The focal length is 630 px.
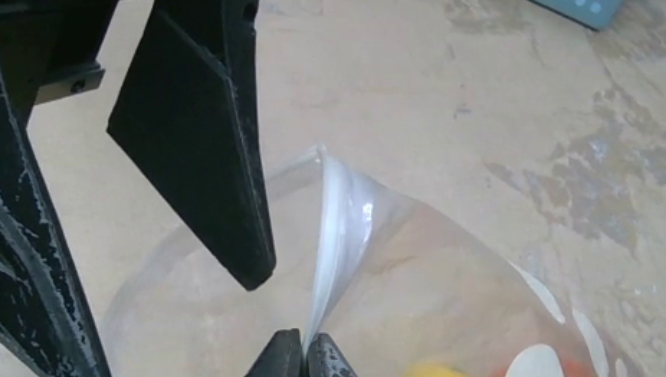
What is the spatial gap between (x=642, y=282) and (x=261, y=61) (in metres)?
0.323

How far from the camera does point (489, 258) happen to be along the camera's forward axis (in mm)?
416

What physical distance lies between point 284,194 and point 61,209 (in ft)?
0.475

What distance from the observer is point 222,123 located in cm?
17.9

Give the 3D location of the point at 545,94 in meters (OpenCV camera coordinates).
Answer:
(0.177, -0.079, 0.524)

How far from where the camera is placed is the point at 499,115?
19.73 inches

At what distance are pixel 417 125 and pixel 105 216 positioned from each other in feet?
0.777

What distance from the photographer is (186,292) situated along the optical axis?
374 millimetres

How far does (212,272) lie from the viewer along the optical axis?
384mm

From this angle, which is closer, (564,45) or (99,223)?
(99,223)

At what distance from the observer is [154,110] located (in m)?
0.191

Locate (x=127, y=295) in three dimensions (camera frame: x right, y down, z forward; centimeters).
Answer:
(-12.3, 6.4, 36.8)

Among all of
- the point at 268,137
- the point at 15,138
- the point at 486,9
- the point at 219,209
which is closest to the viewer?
the point at 15,138

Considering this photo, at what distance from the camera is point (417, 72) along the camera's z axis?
1.703ft

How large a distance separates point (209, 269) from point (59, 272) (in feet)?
0.844

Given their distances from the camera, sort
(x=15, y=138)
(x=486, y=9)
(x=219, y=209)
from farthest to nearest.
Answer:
(x=486, y=9), (x=219, y=209), (x=15, y=138)

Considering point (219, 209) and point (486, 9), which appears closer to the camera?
point (219, 209)

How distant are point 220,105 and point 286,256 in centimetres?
23.1

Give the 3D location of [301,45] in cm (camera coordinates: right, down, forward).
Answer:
(-2.7, -12.0, 52.1)

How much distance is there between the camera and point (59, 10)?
0.153m

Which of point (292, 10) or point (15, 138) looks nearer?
point (15, 138)

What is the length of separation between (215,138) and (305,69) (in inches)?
13.05

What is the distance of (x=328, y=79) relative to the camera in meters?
0.501
